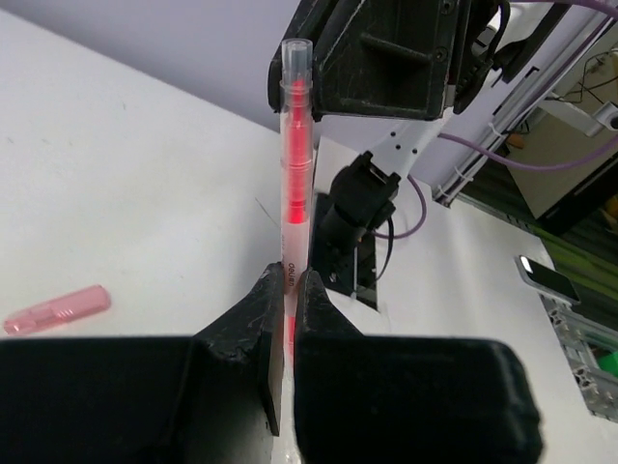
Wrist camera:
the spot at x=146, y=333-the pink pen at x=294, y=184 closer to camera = The pink pen at x=294, y=184.
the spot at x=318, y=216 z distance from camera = 60 centimeters.
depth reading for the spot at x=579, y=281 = 276 centimeters.
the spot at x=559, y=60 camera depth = 62 centimeters.
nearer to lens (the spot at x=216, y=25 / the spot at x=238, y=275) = The spot at x=238, y=275.
